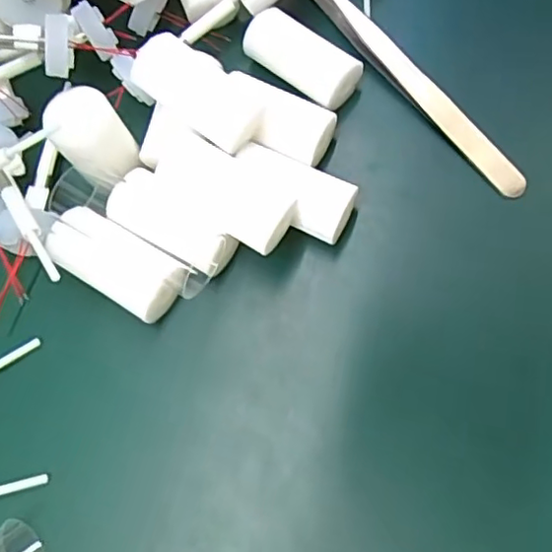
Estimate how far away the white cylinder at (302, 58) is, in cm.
22.5
